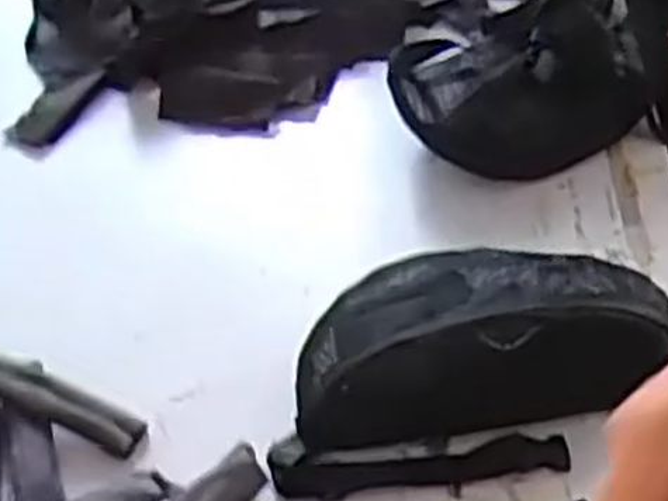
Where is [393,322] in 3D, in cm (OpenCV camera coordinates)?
(4.2, 5.1, 77.5)

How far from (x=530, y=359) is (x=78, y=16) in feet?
2.174

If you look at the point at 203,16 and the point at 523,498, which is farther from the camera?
the point at 203,16

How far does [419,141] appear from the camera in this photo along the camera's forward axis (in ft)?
3.126

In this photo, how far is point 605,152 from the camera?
97.9 centimetres

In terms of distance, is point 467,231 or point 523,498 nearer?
point 523,498

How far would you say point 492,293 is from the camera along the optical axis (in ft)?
2.583

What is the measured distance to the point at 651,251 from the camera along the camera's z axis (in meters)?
0.888

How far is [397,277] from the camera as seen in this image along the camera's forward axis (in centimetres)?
83.3

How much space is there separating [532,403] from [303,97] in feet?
1.432

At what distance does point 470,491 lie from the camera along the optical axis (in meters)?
0.750

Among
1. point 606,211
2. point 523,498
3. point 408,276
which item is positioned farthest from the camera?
point 606,211

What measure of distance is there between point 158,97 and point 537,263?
463 millimetres

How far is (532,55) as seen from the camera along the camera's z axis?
97.7cm

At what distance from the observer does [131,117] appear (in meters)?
1.061

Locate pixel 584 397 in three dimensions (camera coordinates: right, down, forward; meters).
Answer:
(0.178, 0.105, 0.778)

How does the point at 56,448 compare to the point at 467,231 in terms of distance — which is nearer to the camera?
the point at 56,448

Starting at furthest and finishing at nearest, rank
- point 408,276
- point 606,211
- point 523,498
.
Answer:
1. point 606,211
2. point 408,276
3. point 523,498

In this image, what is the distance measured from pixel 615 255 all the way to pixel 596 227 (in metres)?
0.056

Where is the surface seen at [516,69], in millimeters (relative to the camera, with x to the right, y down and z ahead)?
(162, -160, 981)

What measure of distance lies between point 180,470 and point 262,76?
391mm

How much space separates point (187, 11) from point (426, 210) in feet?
1.089

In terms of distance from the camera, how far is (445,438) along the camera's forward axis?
2.564 feet
